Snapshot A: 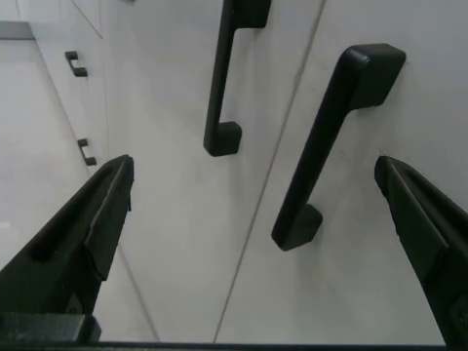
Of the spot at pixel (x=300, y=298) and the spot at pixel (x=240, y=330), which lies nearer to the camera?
Looks like the spot at pixel (x=300, y=298).
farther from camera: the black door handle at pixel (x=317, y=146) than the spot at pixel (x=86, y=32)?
No.
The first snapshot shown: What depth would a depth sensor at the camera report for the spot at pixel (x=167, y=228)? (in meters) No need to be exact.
I'd estimate 0.39m.
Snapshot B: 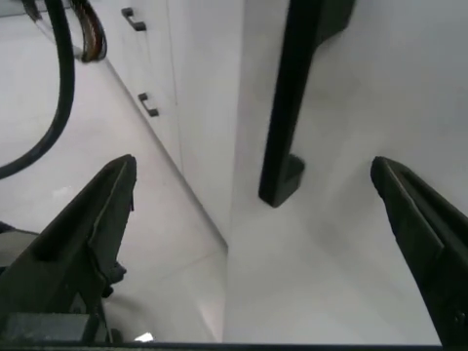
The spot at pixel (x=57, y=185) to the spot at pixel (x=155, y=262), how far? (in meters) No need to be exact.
About 0.41m.
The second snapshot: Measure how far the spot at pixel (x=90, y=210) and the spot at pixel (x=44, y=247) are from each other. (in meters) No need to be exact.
~0.02m
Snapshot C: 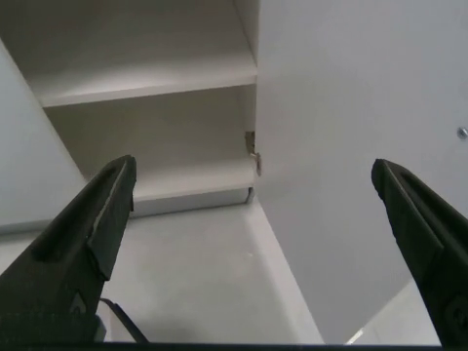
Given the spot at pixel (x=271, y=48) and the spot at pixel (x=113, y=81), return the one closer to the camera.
The spot at pixel (x=271, y=48) is in front.
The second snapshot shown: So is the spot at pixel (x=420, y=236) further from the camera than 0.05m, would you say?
Yes.
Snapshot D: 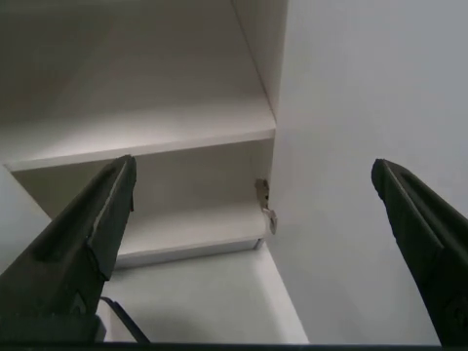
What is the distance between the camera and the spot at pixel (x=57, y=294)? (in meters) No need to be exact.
0.07m or so.
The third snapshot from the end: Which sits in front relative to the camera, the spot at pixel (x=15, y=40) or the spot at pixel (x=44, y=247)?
The spot at pixel (x=44, y=247) is closer.
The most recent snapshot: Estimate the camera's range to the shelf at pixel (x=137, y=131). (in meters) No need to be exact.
The depth is 0.45m.
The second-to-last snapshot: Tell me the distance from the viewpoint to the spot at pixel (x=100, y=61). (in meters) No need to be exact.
Depth: 0.59m.
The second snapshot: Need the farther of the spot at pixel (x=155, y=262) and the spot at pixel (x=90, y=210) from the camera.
My answer is the spot at pixel (x=155, y=262).
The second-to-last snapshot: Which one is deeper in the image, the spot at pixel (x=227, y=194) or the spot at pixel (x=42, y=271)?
I think the spot at pixel (x=227, y=194).
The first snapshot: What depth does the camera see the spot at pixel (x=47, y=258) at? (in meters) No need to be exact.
0.08m from the camera.
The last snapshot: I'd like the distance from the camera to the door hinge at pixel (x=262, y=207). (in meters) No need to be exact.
Depth: 0.61m.
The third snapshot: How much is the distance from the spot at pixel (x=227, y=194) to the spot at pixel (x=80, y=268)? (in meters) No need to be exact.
I get 0.73m.
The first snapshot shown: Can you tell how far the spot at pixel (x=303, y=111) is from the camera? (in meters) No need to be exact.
Roughly 0.16m from the viewpoint.
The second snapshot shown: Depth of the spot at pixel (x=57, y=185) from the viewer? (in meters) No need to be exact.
It's 0.94m away.
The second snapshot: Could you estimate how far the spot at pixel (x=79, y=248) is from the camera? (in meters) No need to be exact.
The camera is 0.08m from the spot at pixel (x=79, y=248).
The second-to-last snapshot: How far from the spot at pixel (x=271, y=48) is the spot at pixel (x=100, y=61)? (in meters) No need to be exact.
My estimate is 0.33m.
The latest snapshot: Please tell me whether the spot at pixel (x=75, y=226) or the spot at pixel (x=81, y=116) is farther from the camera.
The spot at pixel (x=81, y=116) is deeper.
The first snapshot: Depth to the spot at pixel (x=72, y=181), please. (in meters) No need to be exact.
1.00m, roughly.
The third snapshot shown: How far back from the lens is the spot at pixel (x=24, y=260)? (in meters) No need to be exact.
Approximately 0.07m.
